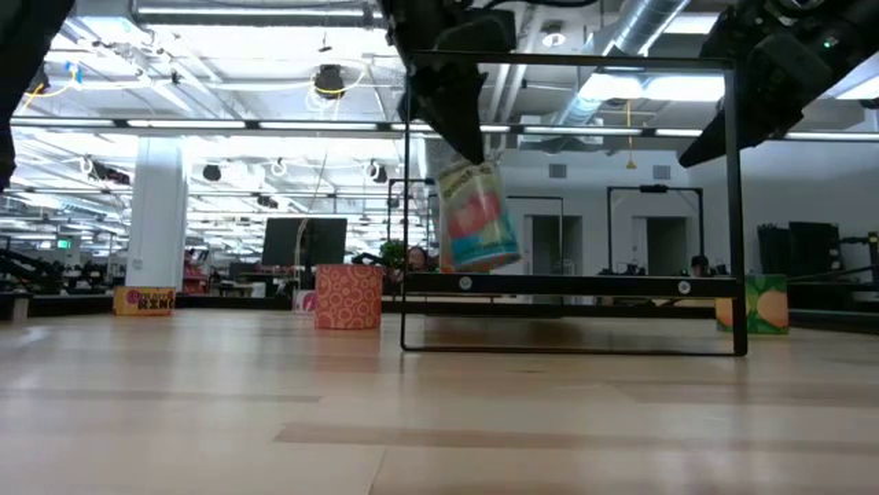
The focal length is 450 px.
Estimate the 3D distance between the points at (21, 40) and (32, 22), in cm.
1.8
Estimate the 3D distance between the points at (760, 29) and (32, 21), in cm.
62.6
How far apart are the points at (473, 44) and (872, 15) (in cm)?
32.8
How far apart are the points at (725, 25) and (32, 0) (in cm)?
60.3
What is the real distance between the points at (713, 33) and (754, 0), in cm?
3.7
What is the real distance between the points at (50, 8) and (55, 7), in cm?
0.5
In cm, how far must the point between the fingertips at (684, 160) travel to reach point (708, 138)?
2.8
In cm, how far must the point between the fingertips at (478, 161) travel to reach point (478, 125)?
3.3
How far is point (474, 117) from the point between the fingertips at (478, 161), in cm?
4.1
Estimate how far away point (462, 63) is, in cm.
37.2
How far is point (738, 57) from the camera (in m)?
0.42
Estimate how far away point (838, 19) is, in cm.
36.9
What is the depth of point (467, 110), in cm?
41.1
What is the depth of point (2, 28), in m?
0.37
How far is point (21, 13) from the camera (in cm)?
37.4
